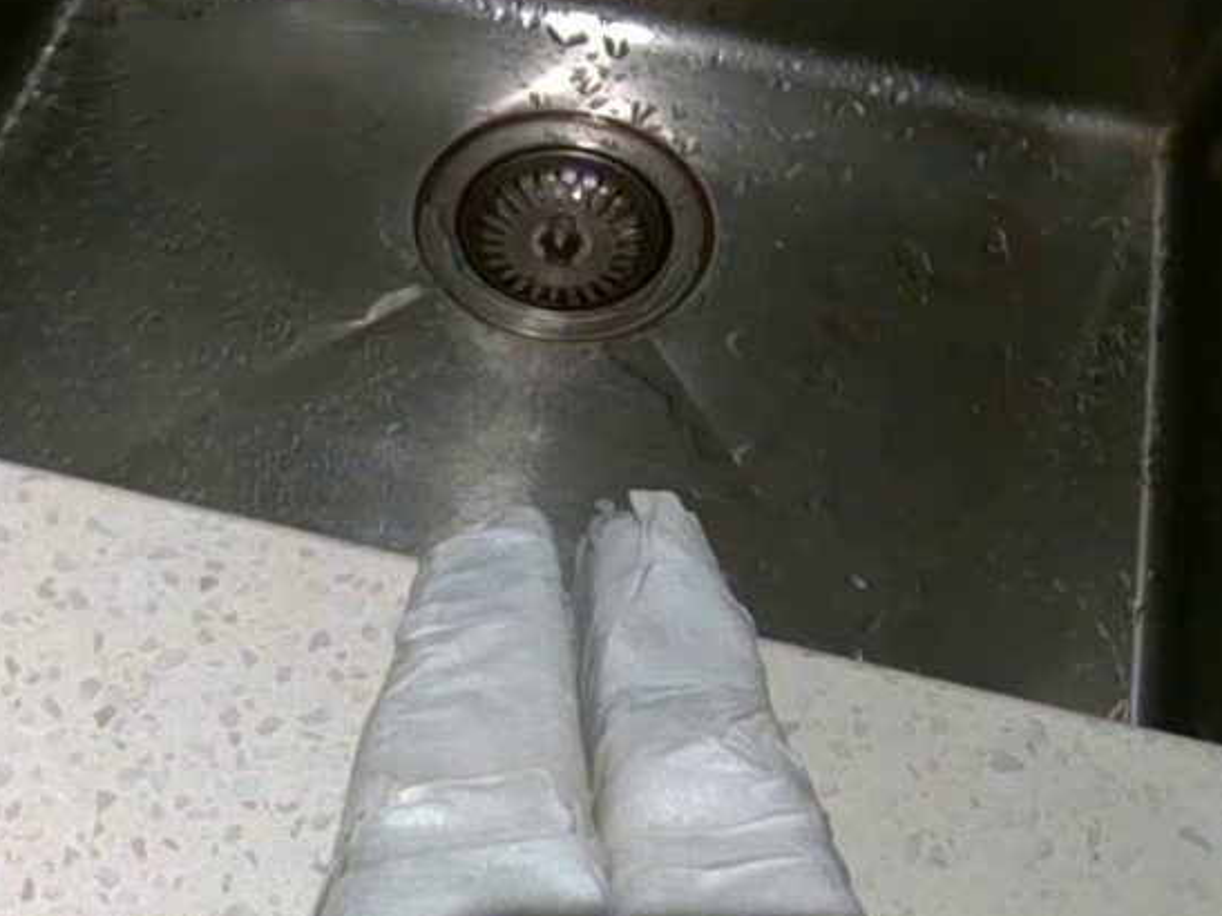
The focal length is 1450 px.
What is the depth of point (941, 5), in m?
0.579
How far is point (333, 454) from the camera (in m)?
0.534
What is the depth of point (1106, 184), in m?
0.582
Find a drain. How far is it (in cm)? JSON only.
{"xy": [559, 206], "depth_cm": 58.6}
